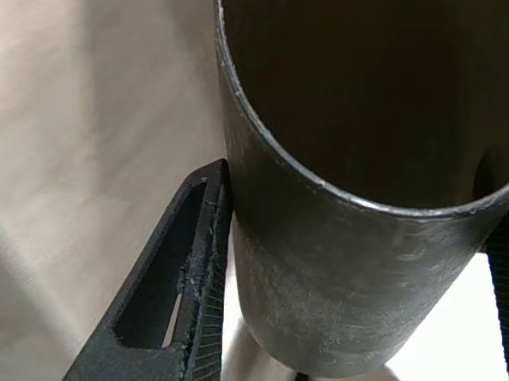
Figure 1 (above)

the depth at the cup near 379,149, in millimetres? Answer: Depth: 129 millimeters.
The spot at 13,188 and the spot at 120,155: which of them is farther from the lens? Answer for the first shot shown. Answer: The spot at 120,155 is further away.
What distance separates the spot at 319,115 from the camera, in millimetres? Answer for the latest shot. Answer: Close to 126 millimeters.
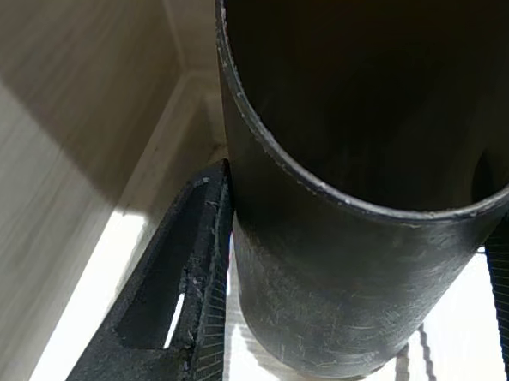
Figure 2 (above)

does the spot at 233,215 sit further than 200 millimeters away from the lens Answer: no
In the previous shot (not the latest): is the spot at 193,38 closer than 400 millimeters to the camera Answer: yes
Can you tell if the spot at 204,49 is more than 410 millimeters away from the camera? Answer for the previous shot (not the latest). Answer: no
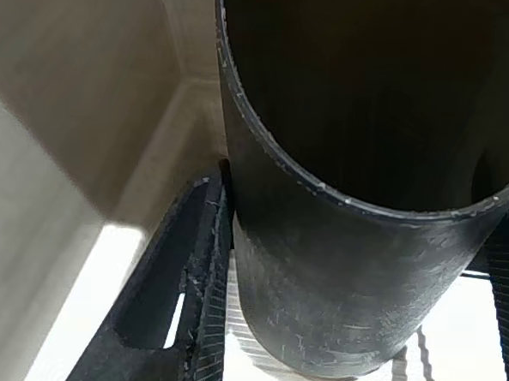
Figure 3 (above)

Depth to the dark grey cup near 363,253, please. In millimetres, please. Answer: The camera is 77 millimeters from the dark grey cup near 363,253.
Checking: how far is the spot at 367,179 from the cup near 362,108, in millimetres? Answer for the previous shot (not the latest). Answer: Somewhere around 20 millimeters.
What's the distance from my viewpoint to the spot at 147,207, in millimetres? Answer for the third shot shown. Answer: The camera is 263 millimeters from the spot at 147,207.
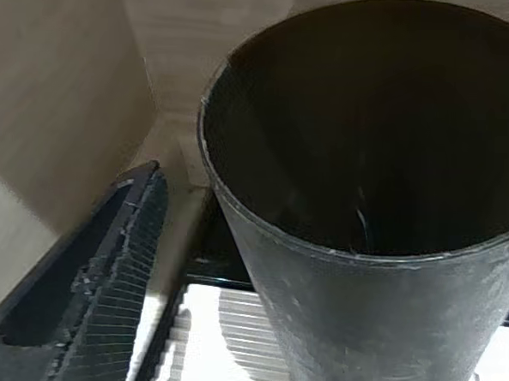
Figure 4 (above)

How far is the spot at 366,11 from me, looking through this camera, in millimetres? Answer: Looks like 91 millimeters.
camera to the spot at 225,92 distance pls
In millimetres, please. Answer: Looks like 88 millimeters.
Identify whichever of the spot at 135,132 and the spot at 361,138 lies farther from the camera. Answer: The spot at 135,132, it's more distant.
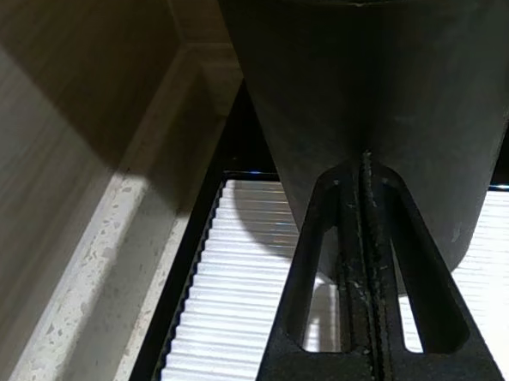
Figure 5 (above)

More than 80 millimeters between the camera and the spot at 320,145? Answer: yes
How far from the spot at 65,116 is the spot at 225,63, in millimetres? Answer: ~120 millimeters
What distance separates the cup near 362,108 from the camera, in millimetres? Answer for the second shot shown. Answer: Maybe 124 millimeters.
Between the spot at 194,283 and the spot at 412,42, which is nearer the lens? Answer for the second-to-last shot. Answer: Should be the spot at 412,42.
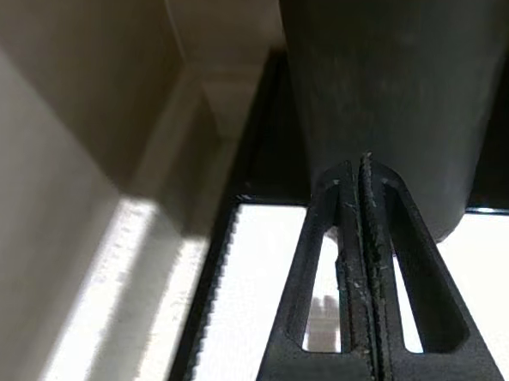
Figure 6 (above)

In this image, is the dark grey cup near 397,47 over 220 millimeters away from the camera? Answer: no
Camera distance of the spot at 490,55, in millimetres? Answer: The depth is 148 millimeters.
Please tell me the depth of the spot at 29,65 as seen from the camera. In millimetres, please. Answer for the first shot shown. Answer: I'd estimate 152 millimeters.
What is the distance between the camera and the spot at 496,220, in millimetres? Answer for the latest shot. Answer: That's 203 millimeters.
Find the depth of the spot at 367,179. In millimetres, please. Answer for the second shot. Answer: Roughly 136 millimeters from the viewpoint.
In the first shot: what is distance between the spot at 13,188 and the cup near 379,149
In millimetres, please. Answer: Best guess: 96 millimeters.
